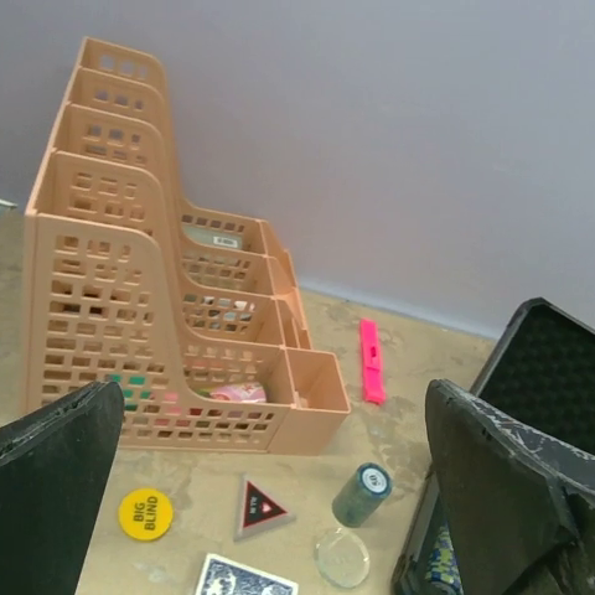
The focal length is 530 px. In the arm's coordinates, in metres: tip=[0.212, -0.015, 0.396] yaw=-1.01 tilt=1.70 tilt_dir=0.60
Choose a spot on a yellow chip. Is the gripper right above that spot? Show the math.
Yellow chip: pixel (146, 511)
Where the gripper would land: below the picture
Error right in the picture ≈ 0.000 m
Error up in the picture ≈ 0.160 m
Picture right, in the arm's axes = (cos(yaw), sin(yaw)) = (cos(-1.01), sin(-1.01)) = (0.532, -0.847)
Picture up, in the arm's axes = (-sin(yaw), cos(yaw)) = (0.847, 0.532)
Move = error right · picture right + error up · picture up = 0.000 · (0.532, -0.847) + 0.160 · (0.847, 0.532) = (0.136, 0.085) m
New position = tip + move = (0.212, -0.015) + (0.136, 0.085) = (0.348, 0.070) m
Length of the move = √(0.136² + 0.085²) = 0.160 m
Lined up (within 0.02 m)? 0.160 ≥ 0.02, so no
